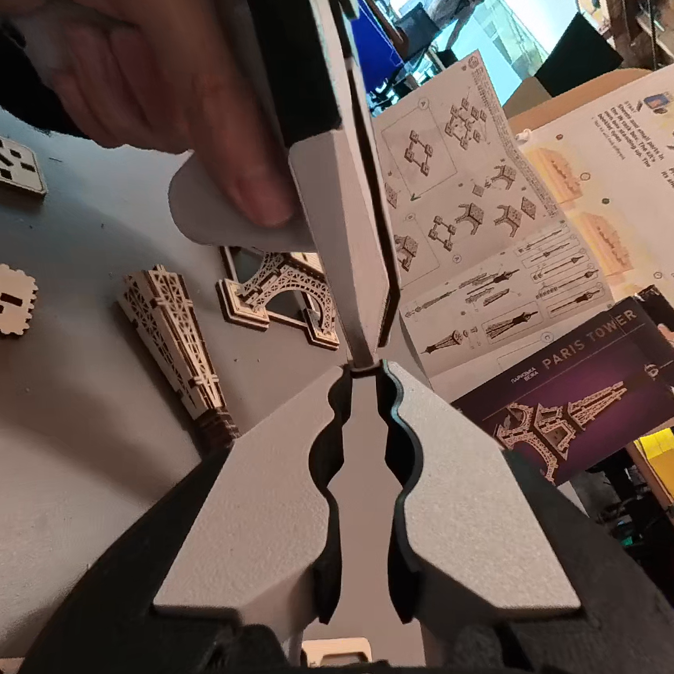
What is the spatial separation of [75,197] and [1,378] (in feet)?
0.323

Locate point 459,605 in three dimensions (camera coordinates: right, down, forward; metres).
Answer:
(0.019, 0.041, 0.059)

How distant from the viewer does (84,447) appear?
0.139m

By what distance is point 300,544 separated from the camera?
2.69 inches

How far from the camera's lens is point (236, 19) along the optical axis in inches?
4.75

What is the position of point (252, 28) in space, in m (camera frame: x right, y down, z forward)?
(-0.019, -0.072, 0.118)

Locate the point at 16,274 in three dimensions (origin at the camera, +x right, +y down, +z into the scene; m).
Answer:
(-0.105, -0.018, 0.158)

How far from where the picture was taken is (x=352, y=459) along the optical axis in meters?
0.229

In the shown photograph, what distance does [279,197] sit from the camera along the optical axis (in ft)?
0.415

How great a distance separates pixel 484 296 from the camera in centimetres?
37.3

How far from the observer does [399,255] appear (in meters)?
0.428

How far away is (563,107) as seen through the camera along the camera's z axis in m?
0.466

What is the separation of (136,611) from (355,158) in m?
0.111

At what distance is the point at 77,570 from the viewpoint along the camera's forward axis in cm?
11.6

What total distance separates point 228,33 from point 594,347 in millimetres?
311
